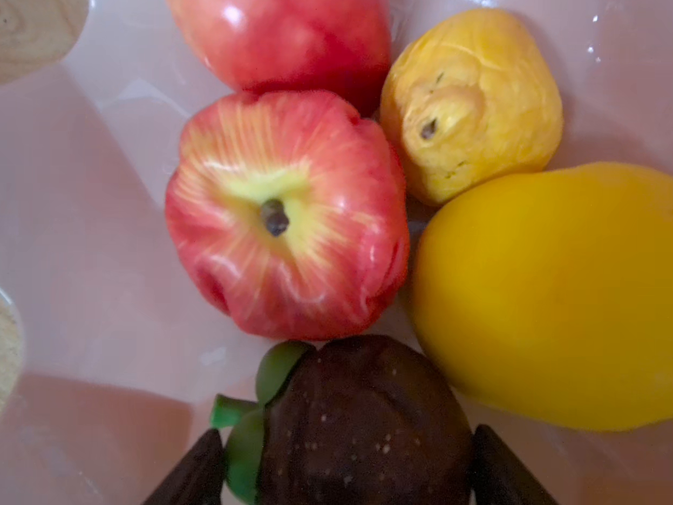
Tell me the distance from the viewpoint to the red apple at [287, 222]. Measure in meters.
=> About 0.088m
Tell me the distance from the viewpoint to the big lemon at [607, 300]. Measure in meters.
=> About 0.075m
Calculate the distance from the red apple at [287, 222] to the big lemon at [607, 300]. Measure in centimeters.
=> About 7.2cm
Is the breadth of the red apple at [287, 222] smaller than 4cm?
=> No
